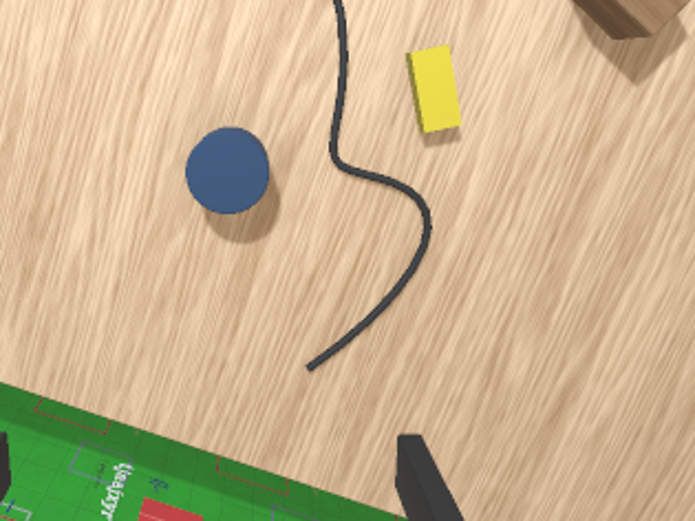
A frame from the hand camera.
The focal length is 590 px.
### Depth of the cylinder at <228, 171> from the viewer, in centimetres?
37.5 centimetres.

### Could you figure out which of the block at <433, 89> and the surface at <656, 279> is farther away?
The surface at <656, 279>.

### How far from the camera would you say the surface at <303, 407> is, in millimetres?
479 millimetres.

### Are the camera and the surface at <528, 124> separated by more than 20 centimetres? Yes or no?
Yes.

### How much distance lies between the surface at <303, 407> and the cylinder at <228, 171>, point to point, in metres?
0.204 metres.

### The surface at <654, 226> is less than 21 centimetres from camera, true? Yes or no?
No.

